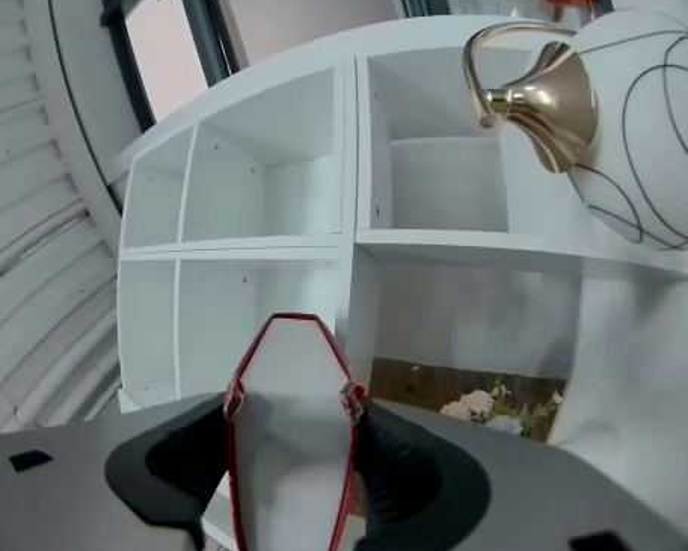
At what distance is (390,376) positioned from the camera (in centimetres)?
99.0

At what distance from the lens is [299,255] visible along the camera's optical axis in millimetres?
290

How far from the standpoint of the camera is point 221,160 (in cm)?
44.5

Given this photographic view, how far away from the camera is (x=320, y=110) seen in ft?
1.29

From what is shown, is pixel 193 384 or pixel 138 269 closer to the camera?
pixel 193 384

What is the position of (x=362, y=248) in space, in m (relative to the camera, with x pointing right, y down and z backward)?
(0.025, -0.035, -0.299)

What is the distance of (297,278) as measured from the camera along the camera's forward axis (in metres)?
0.57

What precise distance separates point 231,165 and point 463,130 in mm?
526

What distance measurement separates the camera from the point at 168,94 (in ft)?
2.99

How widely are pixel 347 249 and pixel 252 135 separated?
405 millimetres

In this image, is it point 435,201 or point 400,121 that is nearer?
point 400,121

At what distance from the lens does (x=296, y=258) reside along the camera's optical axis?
11.47 inches

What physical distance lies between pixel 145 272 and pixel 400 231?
721mm

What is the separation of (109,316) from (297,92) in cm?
140.6

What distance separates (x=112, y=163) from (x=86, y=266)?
76.5 centimetres

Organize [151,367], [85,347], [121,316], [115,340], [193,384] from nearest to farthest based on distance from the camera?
[193,384], [121,316], [151,367], [85,347], [115,340]

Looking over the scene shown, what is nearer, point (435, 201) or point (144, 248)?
point (144, 248)

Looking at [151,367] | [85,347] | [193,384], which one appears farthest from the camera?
[85,347]

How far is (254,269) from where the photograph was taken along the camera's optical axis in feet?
1.91

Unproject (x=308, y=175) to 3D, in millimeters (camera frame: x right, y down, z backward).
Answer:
(-87, -266, -577)

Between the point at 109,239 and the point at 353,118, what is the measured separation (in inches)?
72.82

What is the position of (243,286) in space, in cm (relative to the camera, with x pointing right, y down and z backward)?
(-25.5, 2.7, -54.4)

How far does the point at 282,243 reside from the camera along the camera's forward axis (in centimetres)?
29.9
